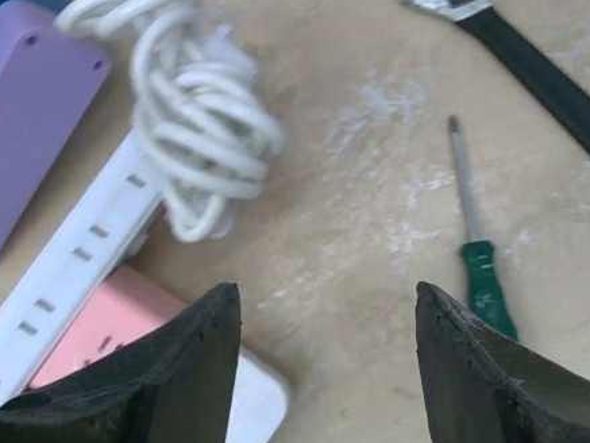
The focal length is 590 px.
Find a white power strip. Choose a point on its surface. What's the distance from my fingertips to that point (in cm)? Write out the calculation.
Where the fingertips would meet: pixel (326, 302), depth ≈ 14.8 cm
White power strip: pixel (105, 223), depth ≈ 26.9 cm
Ahead = object depth - fingertip depth = 26.9 - 14.8 = 12.1 cm
Right of the fingertips ≈ -10.3 cm
Down from the fingertips ≈ -1.5 cm
Distance = √(ahead² + right² + down²) = √(12.1² + (-10.3)² + (-1.5)²) = 16.0 cm
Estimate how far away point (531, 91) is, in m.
0.335
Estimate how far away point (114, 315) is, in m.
0.272
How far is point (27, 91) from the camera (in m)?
0.285
